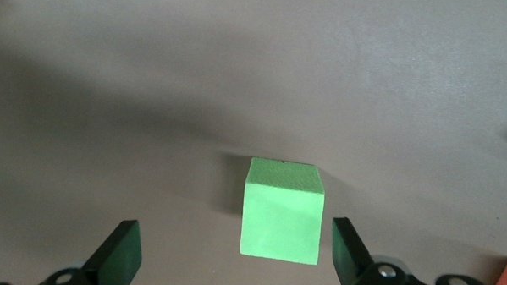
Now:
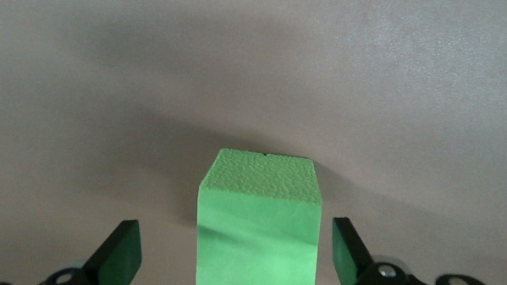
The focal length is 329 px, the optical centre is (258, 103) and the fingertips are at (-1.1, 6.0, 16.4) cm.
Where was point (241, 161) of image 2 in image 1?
[268, 166]
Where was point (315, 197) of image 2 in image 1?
[320, 189]
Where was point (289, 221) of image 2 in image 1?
[303, 204]
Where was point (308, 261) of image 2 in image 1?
[315, 231]
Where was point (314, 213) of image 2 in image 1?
[319, 200]
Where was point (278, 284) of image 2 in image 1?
[295, 247]
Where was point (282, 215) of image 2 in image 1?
[299, 200]
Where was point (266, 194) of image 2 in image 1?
[288, 187]
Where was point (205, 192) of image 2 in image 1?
[249, 185]
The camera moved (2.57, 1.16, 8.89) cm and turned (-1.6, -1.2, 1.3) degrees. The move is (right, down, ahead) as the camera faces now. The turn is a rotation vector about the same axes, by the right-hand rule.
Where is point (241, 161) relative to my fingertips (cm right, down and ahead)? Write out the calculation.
Same point in image 1: (268, 166)
Lens distortion: small
Corrected for the turn = (268, 166) rotated by (1.6, 1.2, -1.3) degrees = (276, 156)
Shift in x = 276 - 241 = 35 px
Pixels from centre = 276 - 258 = 18 px
Depth = (focal length * move right - pixels from centre * move ahead) / shift = (329 * 2.57 - 18 * 8.89) / 35 = (845.53 - 160.02) / 35 = 685.51 / 35 = 19.6 cm
Right of the camera = (x - centre x) * depth / focal length = (241 - 258) * 19.6 / 329 = -1.0 cm
Down from the camera = (y - centre y) * depth / focal length = (161 - 103) * 19.6 / 329 = 3.5 cm
Offset = (right, down, depth) - fingertips = (-1.0, 3.5, 19.6) - (-1.1, 6.0, 16.4) = (0.1, -2.5, 3.2) cm
Between the fingers? no
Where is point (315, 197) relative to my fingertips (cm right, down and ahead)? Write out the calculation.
Same point in image 1: (320, 189)
Lens distortion: small
Corrected for the turn = (320, 189) rotated by (1.6, 1.2, -1.3) degrees = (329, 178)
Shift in y = 178 - 197 = -19 px
Pixels from centre = 178 - 103 = 75 px
Depth = (focal length * move down - pixels from centre * move ahead) / shift = (329 * 1.16 - 75 * 8.89) / (-19) = (381.64 - 666.75) / (-19) = -285.11 / (-19) = 15.0 cm
Right of the camera = (x - centre x) * depth / focal length = (315 - 258) * 15.0 / 329 = 2.6 cm
Down from the camera = (y - centre y) * depth / focal length = (197 - 103) * 15.0 / 329 = 4.3 cm
Offset = (right, down, depth) - fingertips = (2.6, 4.3, 15.0) - (-1.1, 6.0, 16.4) = (3.7, -1.7, -1.4) cm
Between the fingers? maybe
